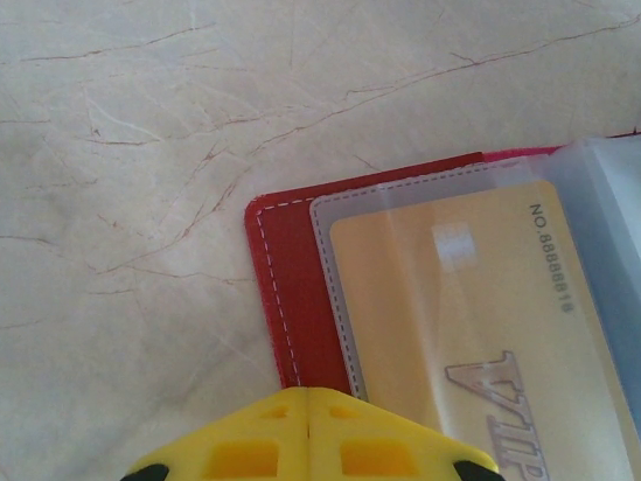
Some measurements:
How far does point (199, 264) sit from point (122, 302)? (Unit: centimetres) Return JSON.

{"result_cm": 1.8}

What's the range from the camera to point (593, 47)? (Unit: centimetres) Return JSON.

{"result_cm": 13.7}

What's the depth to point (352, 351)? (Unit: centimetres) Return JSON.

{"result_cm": 9.8}

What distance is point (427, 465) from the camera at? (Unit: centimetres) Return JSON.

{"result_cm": 6.3}

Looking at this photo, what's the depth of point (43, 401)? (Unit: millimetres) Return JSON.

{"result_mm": 87}

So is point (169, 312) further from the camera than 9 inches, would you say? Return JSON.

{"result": false}

